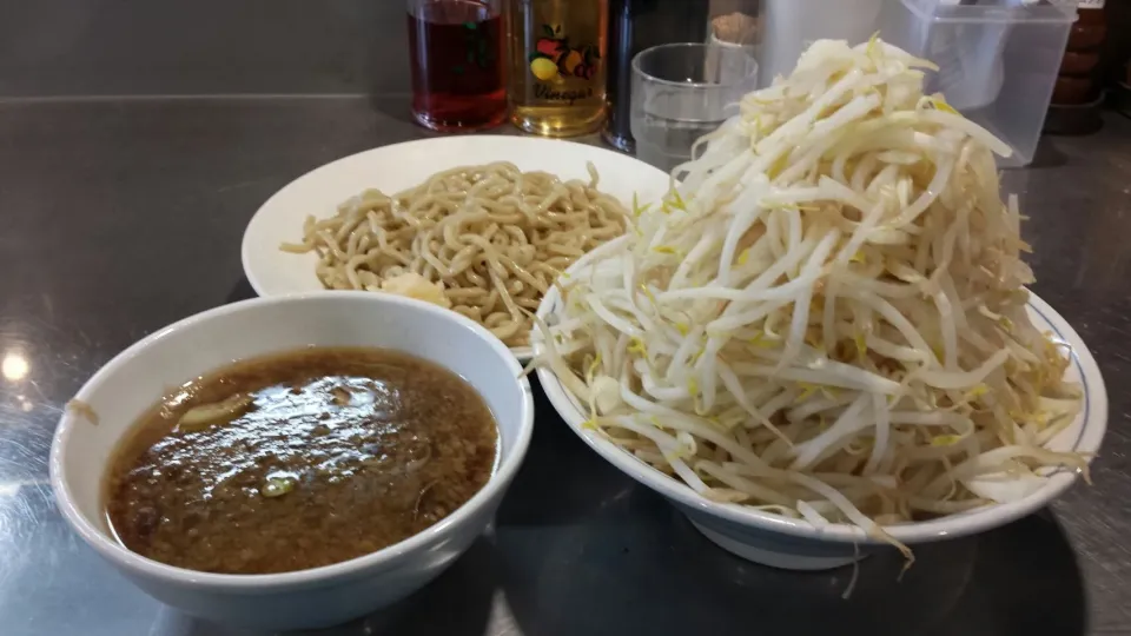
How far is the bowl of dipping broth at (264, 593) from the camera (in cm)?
24.5
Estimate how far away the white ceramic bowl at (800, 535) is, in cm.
23.1
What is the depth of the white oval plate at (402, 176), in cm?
43.5
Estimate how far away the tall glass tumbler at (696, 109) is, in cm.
47.6
